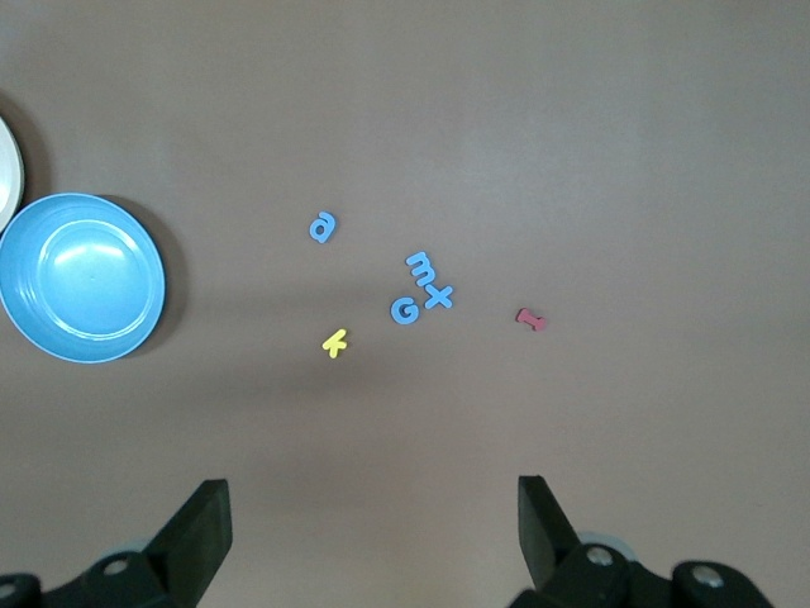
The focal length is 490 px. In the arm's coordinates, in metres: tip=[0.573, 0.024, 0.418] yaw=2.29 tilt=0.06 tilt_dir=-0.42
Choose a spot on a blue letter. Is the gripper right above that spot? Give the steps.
Blue letter: pixel (403, 309)
Spot straight below the gripper: (414, 306)
Offset right in the image ≈ -0.014 m
Offset up in the image ≈ -0.004 m
Image right, in the arm's axes = (cos(yaw), sin(yaw)) = (cos(2.29), sin(2.29)) = (-0.659, 0.752)
Image up, in the arm's axes = (-sin(yaw), cos(yaw)) = (-0.752, -0.659)
Move = offset right * image right + offset up * image up = -0.014 * (-0.659, 0.752) + (-0.004) * (-0.752, -0.659) = (0.012, -0.008) m
New position = tip + move = (0.573, 0.024) + (0.012, -0.008) = (0.585, 0.016) m
Distance to move = sqrt(0.012^2 + (-0.008)^2) = 0.014 m
Lined up (within 0.02 m)? 0.014 < 0.02, so yes
